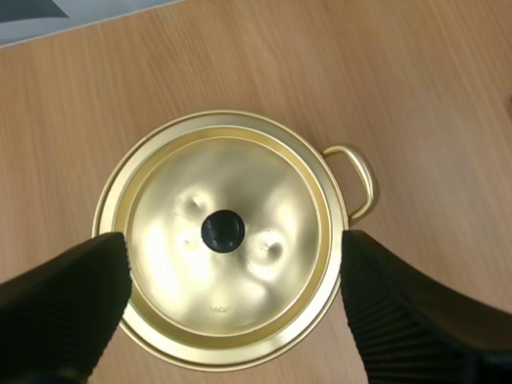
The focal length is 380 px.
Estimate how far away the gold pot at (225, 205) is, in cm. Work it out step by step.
Physical span ≈ 17.2 cm
Edges: (168, 361), (271, 120)
Apparent span = √((271 - 168)² + (361 - 120)²) = 262 px
Depth = focal length × physical span / apparent span = 380 × 17.2 / 262 = 24.9 cm
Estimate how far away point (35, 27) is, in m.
0.412
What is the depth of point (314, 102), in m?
0.357
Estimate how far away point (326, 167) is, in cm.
26.8
